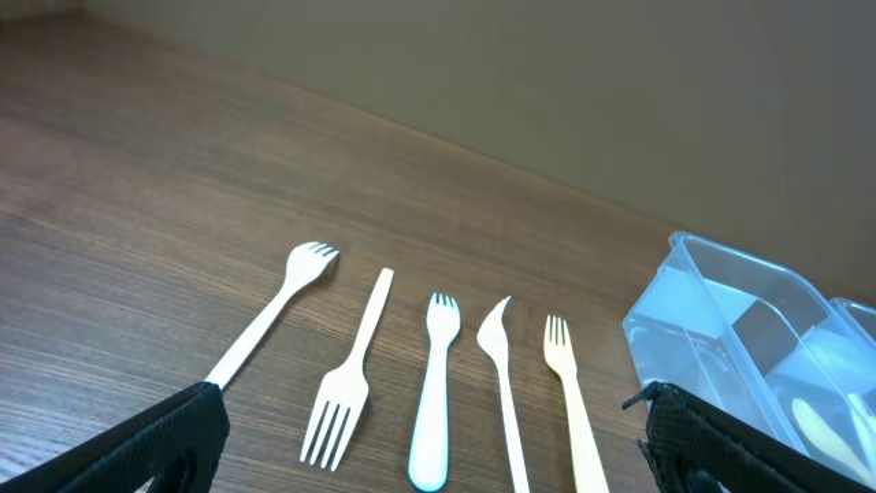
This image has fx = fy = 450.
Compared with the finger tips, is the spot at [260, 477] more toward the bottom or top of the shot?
bottom
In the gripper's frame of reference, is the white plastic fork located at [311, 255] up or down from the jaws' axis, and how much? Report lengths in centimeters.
down: 8.1 centimeters
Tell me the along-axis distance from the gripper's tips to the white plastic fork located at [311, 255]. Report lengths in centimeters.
22.7 centimeters
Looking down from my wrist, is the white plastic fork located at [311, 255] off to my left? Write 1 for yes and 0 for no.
1
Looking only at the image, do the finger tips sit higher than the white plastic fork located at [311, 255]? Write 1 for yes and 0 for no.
0
